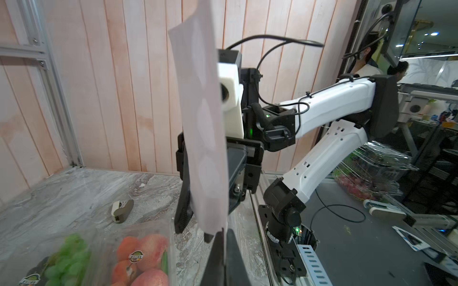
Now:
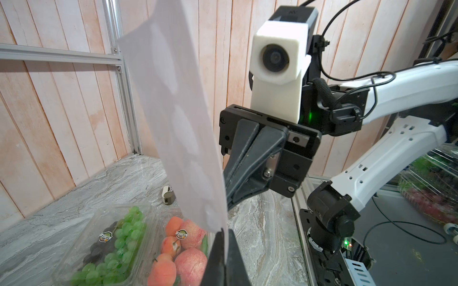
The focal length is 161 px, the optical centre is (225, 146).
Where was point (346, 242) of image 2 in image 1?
[297, 229]
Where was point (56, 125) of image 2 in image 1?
out of view
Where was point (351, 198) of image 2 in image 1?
[296, 191]
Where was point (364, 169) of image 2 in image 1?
[308, 165]
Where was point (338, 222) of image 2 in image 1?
[286, 214]
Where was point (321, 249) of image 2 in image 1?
[278, 241]
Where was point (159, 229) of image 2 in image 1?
[108, 255]
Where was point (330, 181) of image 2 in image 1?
[281, 178]
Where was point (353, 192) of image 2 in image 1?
[298, 186]
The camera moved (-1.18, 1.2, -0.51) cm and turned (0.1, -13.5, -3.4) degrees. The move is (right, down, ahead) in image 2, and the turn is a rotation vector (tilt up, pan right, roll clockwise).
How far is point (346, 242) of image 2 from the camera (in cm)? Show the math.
Same point in image 1: (297, 229)
Lens distortion: small, but non-square pixels can throw off triangulation
Depth ≈ 40.5 cm
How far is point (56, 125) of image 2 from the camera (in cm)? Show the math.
Same point in image 1: out of view, so can't triangulate
Depth ≈ 48.3 cm
